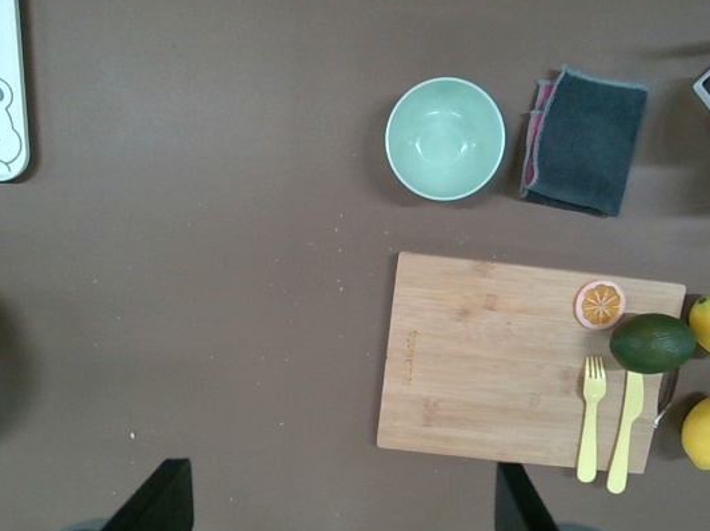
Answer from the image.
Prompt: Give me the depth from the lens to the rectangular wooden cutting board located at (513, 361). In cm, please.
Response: 58.7 centimeters

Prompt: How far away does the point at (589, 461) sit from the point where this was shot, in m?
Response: 0.594 meters

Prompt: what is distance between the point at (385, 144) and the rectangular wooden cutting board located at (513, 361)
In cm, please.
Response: 28.8 centimeters

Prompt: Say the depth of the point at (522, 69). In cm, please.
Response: 55.5 centimeters

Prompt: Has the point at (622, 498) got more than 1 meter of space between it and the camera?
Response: No

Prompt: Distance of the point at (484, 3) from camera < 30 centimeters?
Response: No

